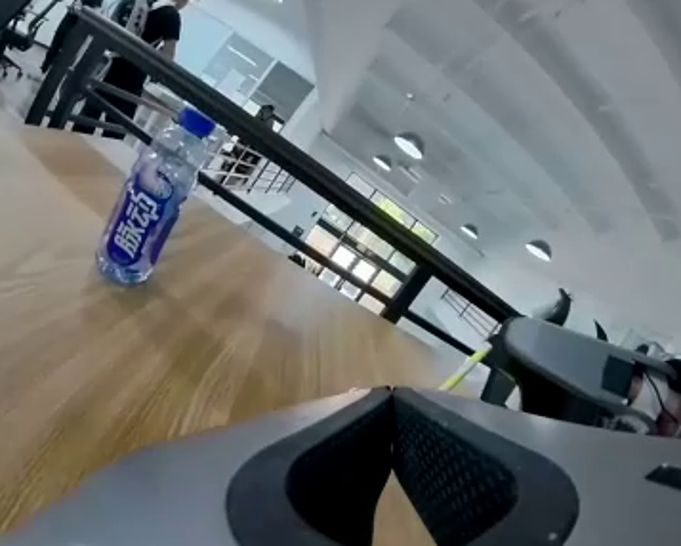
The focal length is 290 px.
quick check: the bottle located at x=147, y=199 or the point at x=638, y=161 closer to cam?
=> The bottle located at x=147, y=199
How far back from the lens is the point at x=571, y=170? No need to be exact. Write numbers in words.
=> Three hundred fifty-two centimetres
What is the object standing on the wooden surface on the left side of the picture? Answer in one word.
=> Bottle
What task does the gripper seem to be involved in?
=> Probably picking up a bottle
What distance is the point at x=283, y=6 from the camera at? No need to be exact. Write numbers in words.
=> Three hundred sixty-four centimetres
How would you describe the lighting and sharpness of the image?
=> Brightly lit, slightly blurry
